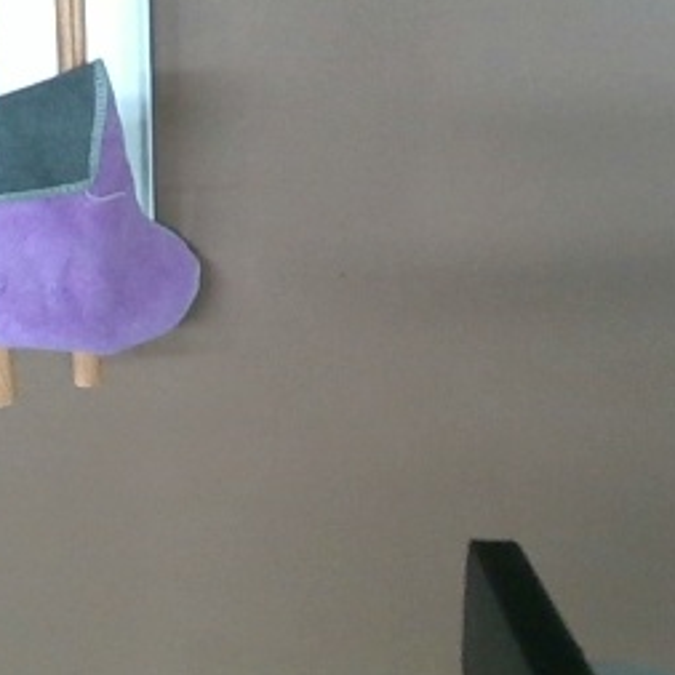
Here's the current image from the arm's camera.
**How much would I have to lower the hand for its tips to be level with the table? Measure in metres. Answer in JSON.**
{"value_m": 0.452}

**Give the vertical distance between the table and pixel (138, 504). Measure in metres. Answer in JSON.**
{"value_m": 0.000}

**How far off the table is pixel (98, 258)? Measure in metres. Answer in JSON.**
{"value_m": 0.105}

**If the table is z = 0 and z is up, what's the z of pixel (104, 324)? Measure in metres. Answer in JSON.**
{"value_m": 0.105}

